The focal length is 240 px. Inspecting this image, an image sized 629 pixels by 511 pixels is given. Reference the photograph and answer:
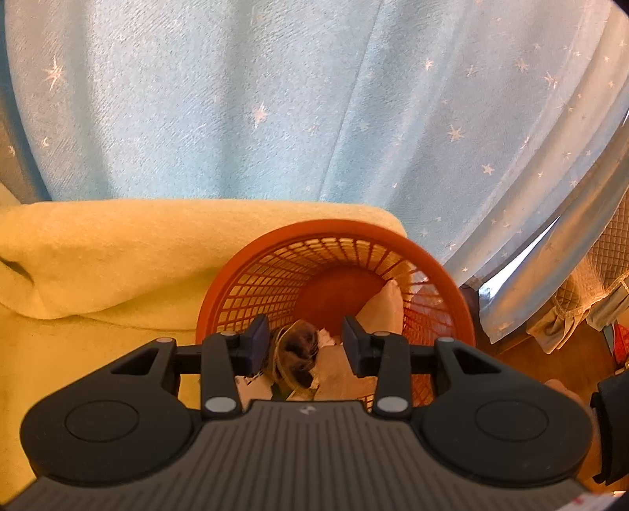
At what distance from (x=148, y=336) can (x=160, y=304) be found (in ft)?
0.193

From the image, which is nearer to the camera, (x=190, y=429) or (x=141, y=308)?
(x=190, y=429)

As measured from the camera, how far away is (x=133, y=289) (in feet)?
0.576

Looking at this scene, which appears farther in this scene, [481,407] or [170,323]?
[170,323]

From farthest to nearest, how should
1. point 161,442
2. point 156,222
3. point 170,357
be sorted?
point 156,222, point 170,357, point 161,442

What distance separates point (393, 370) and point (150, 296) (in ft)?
0.740

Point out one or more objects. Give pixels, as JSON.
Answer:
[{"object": "blue star-patterned curtain", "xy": [275, 98]}, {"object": "red mesh basket", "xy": [338, 230]}, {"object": "dark velvet scrunchie", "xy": [297, 352]}, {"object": "wooden floor", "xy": [552, 358]}]

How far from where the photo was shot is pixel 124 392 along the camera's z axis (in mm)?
49

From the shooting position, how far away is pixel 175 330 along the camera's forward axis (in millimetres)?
242

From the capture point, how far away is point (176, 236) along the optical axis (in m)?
0.165

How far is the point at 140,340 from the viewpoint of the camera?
224 millimetres

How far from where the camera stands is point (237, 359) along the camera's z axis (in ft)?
0.297

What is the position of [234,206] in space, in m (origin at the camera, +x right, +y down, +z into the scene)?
(-0.058, -0.038, 0.178)

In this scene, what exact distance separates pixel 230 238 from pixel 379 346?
134mm

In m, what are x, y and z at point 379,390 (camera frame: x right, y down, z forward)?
(0.019, 0.038, 0.061)

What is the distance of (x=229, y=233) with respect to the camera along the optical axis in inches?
7.07

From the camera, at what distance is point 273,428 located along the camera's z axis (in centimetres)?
4.8

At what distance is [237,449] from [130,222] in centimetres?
17.8
